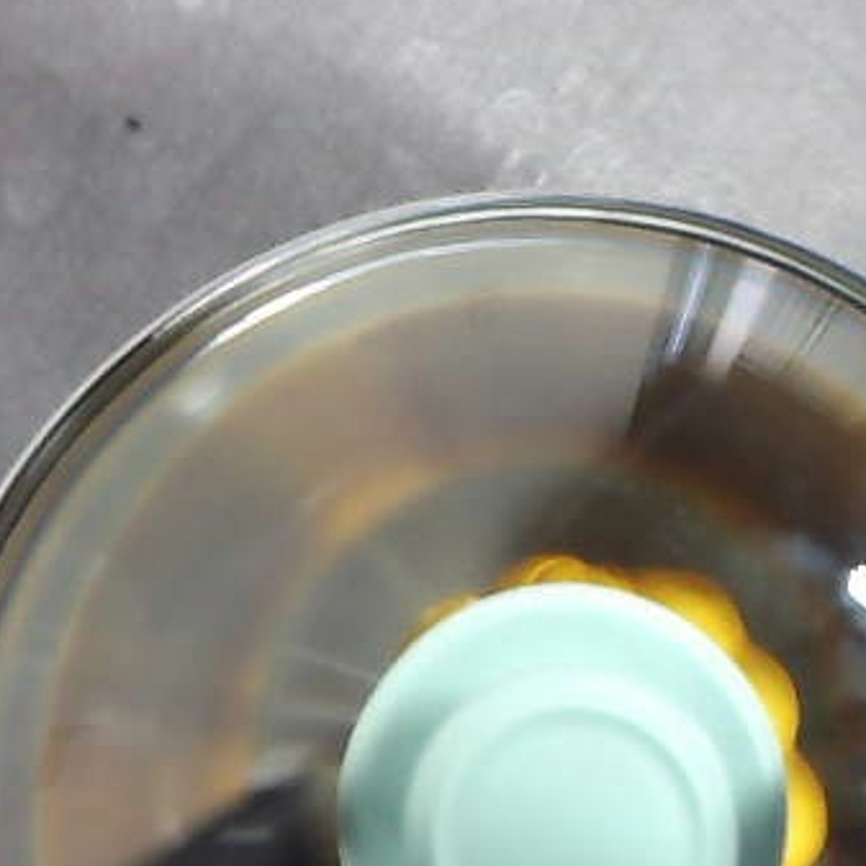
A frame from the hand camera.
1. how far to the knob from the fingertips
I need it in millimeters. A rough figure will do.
21 mm
